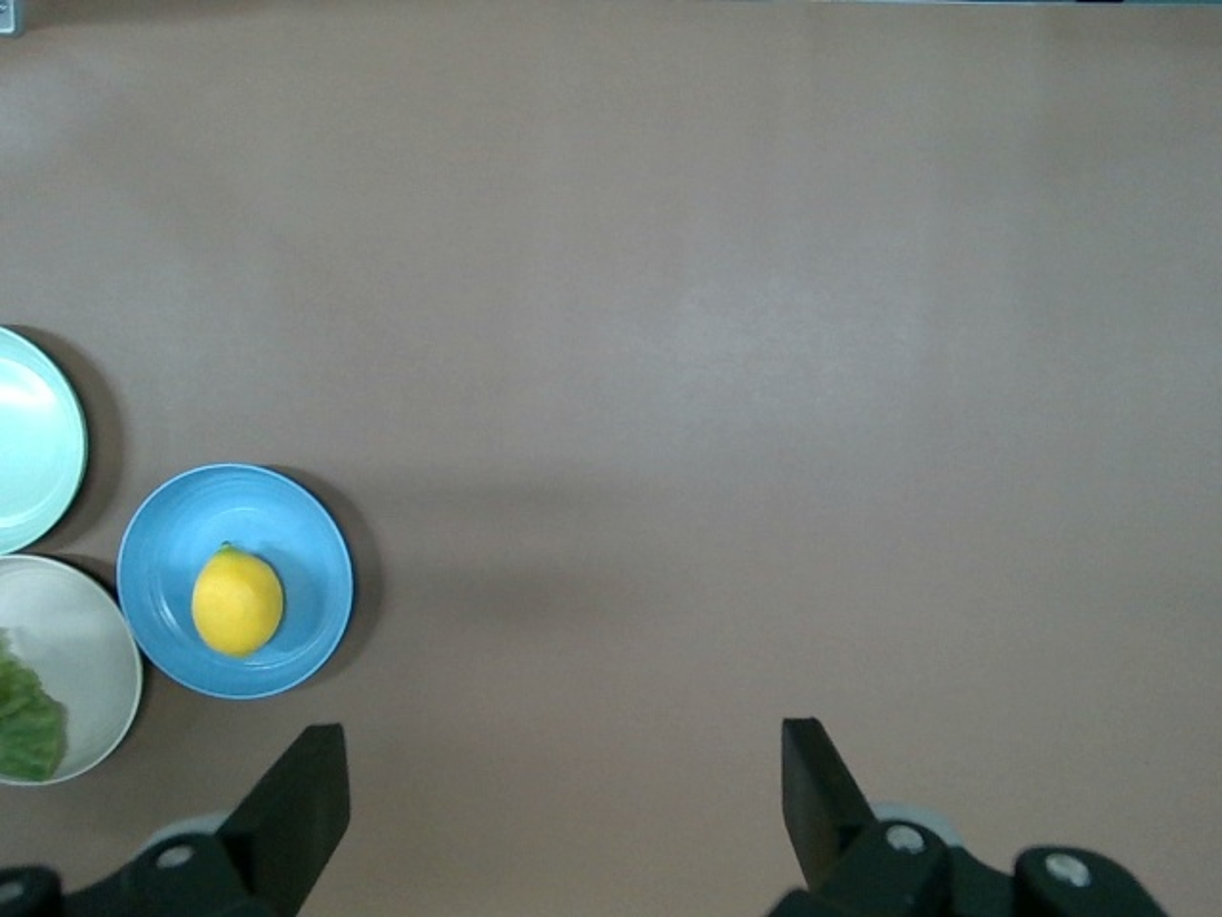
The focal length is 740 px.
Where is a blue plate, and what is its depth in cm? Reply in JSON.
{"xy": [308, 545], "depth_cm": 62.2}
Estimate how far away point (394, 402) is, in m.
0.622
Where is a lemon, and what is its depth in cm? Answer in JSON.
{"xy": [239, 600], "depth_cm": 57.5}
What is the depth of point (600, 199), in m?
0.605
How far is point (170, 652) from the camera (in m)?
0.625
